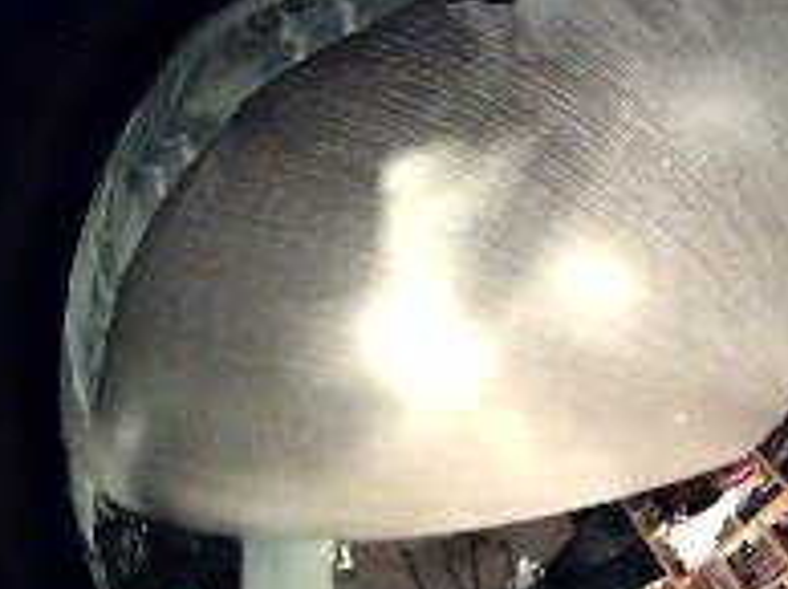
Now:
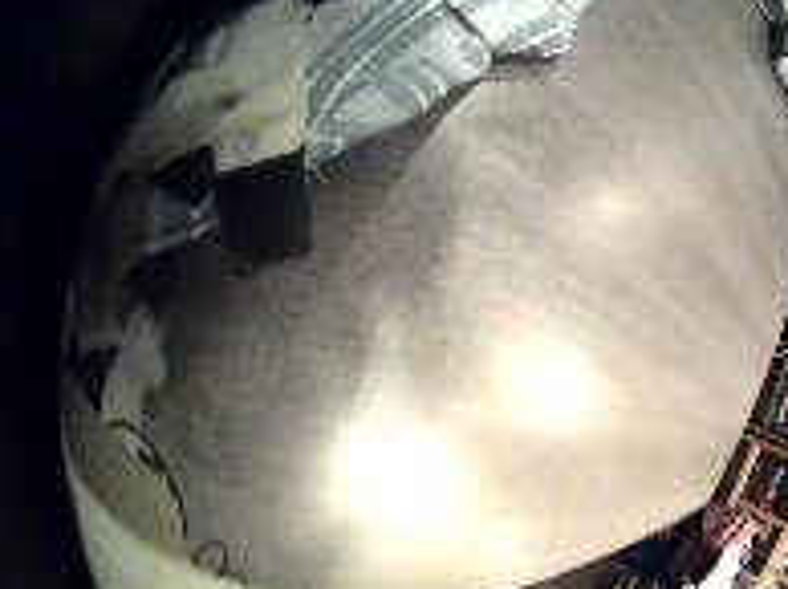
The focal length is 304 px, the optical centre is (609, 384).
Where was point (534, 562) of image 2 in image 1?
[575, 488]
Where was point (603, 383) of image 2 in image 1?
[708, 322]
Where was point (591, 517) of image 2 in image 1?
[642, 454]
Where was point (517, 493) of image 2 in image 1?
[584, 423]
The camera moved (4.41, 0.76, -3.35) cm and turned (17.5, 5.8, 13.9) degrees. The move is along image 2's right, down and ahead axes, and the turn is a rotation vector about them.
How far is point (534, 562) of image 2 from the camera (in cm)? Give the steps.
Same point in image 1: (575, 488)
Lens distortion: too large to triangulate
Estimated depth ≈ 23.7 cm
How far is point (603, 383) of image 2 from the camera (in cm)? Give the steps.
Same point in image 1: (708, 322)
Lens distortion: small
Without the rotation = (708, 322) rotated by (-17.5, -5.8, -13.9) degrees = (667, 398)
Parallax in x = 667 − 603 = 64 px
Pixels from centre = 667 − 609 = 58 px
Depth = (focal length × move right − pixels from centre × move ahead) / parallax = (304 × 4.41 − 58 × (-3.35)) / 64 = (1340.64 − (-194.3)) / 64 = 1534.94 / 64 = 24.0 cm
